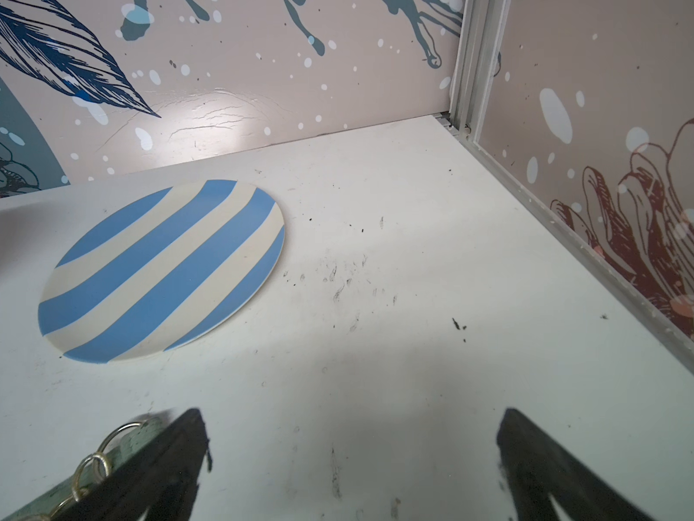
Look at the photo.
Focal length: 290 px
closer to camera: the spot at (384, 82) or the spot at (259, 31)? Answer: spot at (259, 31)
How far away does the spot at (405, 90) sit from the point where this was shot (inches)? Answer: 17.8
I'd like to know which is nearer the camera: the spot at (43, 119) or the spot at (409, 383). Answer: spot at (409, 383)
The spot at (384, 82) from the spot at (225, 54), distance (inches)? Answer: 8.7
Find the depth of the spot at (102, 314). Give it in inches. Answer: 9.1
How far is it from the spot at (409, 383) over to the spot at (102, 314) (inches)? Answer: 9.4
For this image, determine the depth of the spot at (225, 54). Give it in inches. Answer: 14.9
If you stretched a string from the spot at (259, 31) straight to the spot at (43, 119), how long would it be (inches)? Answer: 11.5
